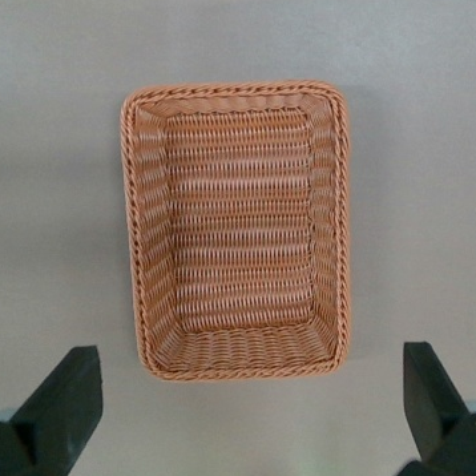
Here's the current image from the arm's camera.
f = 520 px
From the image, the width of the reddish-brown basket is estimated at 0.24 m.
